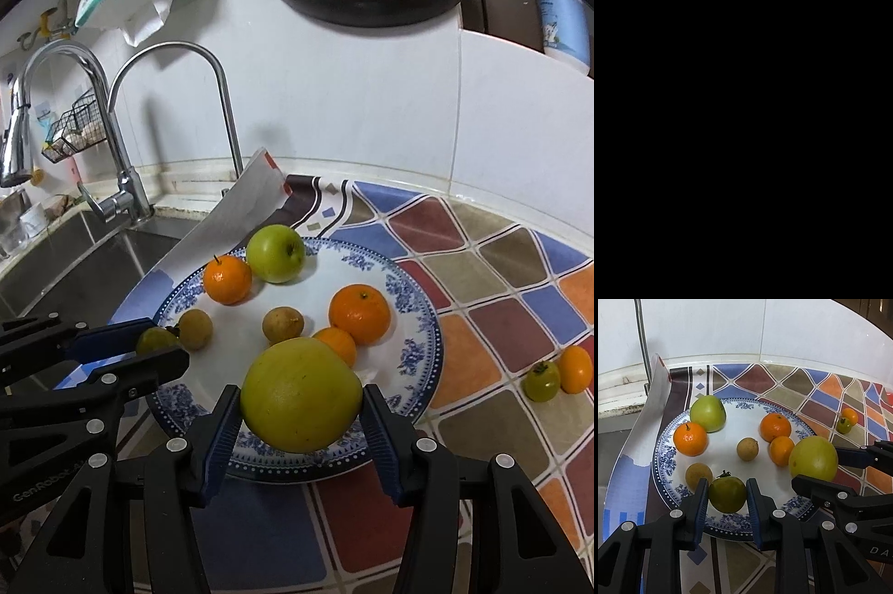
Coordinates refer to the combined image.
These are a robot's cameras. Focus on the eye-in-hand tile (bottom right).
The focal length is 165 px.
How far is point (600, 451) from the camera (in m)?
0.243
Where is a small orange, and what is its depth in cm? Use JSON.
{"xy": [849, 415], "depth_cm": 24.8}
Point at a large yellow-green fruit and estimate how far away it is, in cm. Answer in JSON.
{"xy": [813, 458], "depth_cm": 12.1}
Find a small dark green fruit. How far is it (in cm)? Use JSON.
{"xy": [727, 494], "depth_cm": 10.8}
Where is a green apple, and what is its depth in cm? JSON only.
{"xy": [708, 413], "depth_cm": 19.8}
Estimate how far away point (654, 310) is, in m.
0.220
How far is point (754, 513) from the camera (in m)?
0.084
